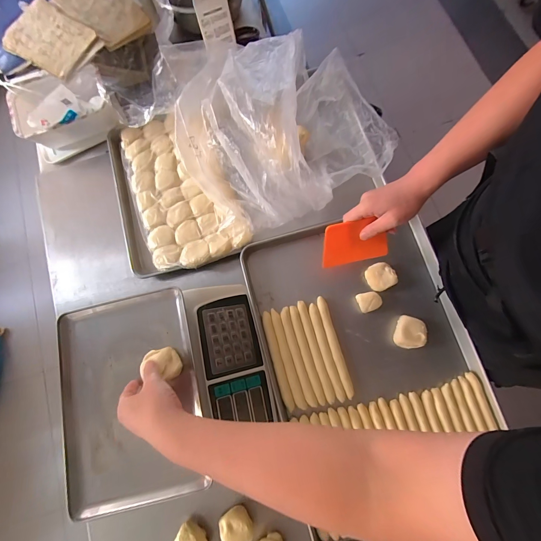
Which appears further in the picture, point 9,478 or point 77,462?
point 9,478

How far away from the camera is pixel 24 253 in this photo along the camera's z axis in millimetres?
1768

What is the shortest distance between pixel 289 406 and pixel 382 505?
1.186 ft

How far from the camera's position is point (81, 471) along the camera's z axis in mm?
482

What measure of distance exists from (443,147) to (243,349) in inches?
19.37

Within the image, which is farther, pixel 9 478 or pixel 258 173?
pixel 9 478

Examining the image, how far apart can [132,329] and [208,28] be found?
0.67 metres

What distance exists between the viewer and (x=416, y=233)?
0.65 meters

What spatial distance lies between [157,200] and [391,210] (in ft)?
1.65

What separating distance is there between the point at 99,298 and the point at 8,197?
165.9 centimetres

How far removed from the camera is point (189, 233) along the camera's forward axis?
2.157 ft

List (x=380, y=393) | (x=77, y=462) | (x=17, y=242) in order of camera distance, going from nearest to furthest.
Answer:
(x=77, y=462) < (x=380, y=393) < (x=17, y=242)

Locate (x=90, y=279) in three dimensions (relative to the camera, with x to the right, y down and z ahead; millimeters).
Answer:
(-432, 22, 707)

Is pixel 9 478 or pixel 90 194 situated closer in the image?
pixel 90 194

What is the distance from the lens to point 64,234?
72.7cm

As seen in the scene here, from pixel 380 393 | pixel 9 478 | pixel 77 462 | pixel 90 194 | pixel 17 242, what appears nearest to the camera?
pixel 77 462

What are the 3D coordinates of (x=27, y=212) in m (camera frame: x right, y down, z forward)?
(-1.466, -0.350, 1.777)

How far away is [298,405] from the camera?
0.58 metres

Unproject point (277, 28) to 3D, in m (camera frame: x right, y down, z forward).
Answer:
(0.048, -1.755, 2.136)

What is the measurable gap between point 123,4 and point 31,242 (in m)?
1.57

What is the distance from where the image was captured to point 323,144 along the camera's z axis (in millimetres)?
695

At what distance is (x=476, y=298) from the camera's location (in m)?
0.39

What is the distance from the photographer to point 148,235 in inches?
26.32
